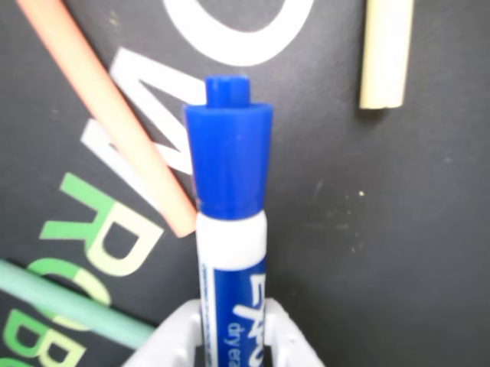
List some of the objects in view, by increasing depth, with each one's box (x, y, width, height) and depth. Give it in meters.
orange chalk stick: [18, 0, 178, 237], 0.067 m
green chalk stick: [0, 259, 155, 90], 0.105 m

